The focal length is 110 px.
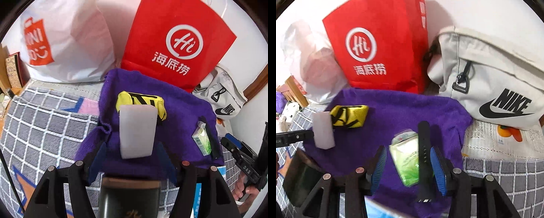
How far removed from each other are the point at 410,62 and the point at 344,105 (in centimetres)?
22.5

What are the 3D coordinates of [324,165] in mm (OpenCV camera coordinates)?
(-166, 104, 155)

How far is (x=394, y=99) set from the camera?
0.858 feet

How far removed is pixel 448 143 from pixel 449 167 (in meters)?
0.10

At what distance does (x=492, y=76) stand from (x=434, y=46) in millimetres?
152

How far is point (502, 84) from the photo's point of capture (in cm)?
15.0

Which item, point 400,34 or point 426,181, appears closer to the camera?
point 426,181

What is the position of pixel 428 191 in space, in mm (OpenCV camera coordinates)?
(25, 107, 121)

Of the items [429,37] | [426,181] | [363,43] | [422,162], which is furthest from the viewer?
[429,37]

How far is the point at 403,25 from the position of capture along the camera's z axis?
0.511ft

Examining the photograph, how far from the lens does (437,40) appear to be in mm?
207

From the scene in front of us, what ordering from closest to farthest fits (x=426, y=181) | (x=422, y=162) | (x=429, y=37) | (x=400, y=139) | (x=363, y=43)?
1. (x=426, y=181)
2. (x=422, y=162)
3. (x=400, y=139)
4. (x=363, y=43)
5. (x=429, y=37)

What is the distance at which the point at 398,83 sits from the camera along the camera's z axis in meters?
0.25

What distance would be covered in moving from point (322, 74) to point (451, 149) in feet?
1.26

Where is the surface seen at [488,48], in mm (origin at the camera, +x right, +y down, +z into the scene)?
(133, -106, 140)

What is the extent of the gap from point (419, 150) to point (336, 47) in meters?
0.31

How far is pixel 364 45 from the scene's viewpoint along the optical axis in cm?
20.1

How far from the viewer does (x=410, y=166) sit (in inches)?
6.02

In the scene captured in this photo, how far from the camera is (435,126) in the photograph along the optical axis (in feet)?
0.69

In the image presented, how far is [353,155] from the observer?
19.5 centimetres

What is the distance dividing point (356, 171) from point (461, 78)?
0.21m

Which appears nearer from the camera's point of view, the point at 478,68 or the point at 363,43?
the point at 478,68

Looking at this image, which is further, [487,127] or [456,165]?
[487,127]
